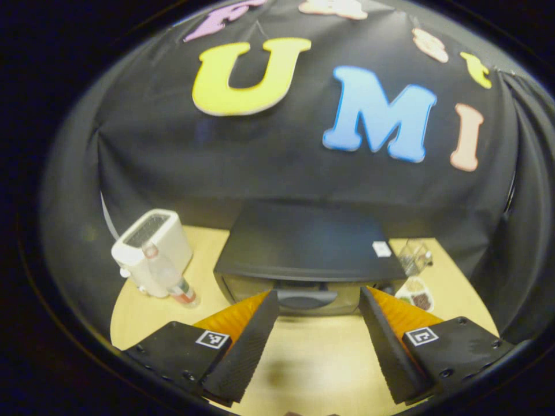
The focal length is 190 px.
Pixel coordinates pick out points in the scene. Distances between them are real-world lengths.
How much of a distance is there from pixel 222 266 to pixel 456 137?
2.650 feet

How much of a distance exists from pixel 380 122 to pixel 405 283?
547mm

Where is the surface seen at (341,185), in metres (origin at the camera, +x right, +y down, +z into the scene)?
(0.203, -0.084, 0.558)

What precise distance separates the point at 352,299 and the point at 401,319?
25.6 centimetres

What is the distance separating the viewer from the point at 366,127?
449 mm

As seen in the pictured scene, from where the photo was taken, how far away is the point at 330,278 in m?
0.259

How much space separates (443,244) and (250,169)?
922 mm

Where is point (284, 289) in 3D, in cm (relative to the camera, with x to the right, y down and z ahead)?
(0.6, 14.3, 26.4)

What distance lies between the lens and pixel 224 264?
28.8 centimetres

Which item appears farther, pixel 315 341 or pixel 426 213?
pixel 426 213

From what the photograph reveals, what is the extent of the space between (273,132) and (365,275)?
0.481 metres

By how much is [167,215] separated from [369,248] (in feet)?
1.786

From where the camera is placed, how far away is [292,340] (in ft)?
0.975

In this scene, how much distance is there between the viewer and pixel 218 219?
0.686m

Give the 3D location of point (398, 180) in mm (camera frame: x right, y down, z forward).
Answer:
(395, -108, 511)

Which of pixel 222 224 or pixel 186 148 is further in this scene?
pixel 222 224

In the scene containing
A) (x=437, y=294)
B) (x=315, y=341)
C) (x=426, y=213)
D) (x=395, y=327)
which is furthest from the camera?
(x=426, y=213)

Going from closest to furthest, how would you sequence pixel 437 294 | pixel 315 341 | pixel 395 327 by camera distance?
pixel 395 327
pixel 315 341
pixel 437 294

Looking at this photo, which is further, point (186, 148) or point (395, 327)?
point (186, 148)

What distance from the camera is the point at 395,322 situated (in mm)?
73

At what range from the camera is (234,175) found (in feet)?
1.911

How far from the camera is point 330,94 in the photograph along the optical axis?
416mm

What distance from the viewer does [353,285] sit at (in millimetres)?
259
